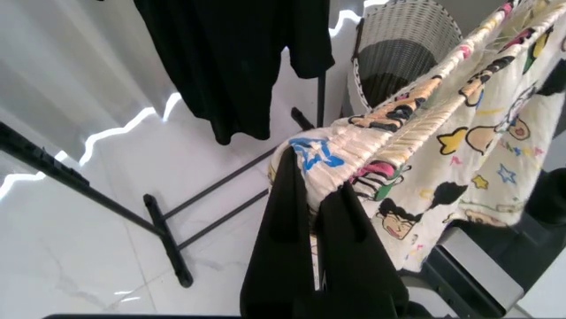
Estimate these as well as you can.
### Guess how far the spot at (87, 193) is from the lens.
about 68.5 cm

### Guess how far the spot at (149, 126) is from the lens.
about 132.4 cm

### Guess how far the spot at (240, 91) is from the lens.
about 66.9 cm

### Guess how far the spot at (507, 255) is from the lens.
about 49.2 cm

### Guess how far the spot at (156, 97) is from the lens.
about 132.7 cm

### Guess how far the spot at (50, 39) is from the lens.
about 96.7 cm

